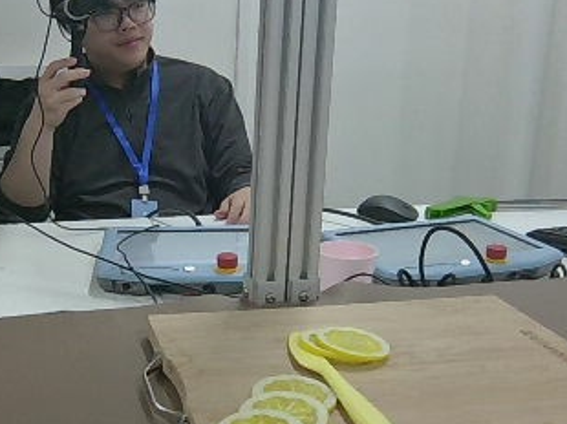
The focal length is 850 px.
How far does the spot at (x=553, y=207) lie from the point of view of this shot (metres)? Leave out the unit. 1.649
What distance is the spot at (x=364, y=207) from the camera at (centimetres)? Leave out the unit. 152.6
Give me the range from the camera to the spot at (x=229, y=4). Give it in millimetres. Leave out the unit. 2649
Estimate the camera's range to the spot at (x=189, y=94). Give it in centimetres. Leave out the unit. 179.5
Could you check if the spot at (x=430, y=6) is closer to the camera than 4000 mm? Yes.
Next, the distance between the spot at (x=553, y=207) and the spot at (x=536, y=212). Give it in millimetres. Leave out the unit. 51
